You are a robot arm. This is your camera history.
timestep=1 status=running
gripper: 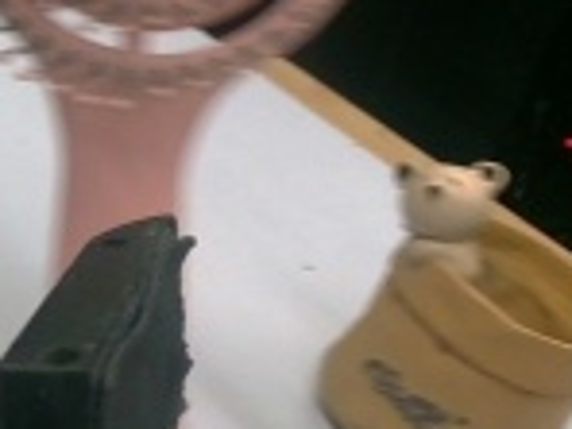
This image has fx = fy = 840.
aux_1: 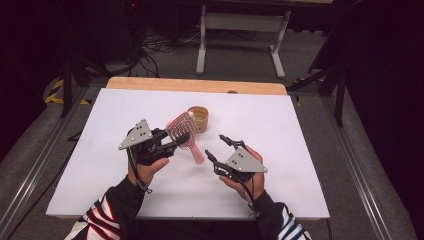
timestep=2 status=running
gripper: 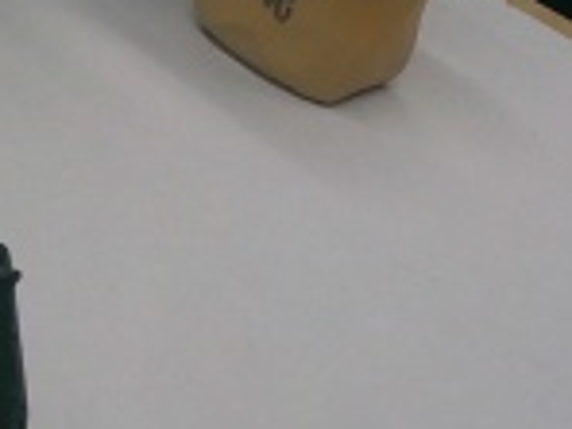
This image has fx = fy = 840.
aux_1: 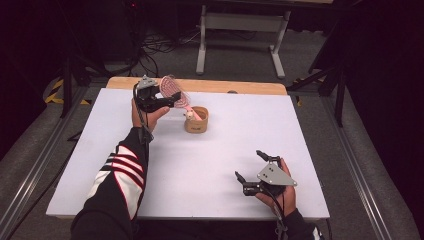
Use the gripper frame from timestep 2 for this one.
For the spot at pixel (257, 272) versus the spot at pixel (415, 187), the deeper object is the spot at pixel (415, 187).
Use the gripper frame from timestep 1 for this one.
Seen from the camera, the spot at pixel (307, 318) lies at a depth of 13.8 inches.
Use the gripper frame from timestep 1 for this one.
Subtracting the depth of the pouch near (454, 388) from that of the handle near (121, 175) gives -4.0 inches.
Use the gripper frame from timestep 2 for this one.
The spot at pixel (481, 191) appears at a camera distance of 11.3 inches.
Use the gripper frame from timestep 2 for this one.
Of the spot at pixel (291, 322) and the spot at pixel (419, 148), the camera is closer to the spot at pixel (291, 322).
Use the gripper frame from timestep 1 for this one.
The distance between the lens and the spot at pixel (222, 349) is 12.4 inches.
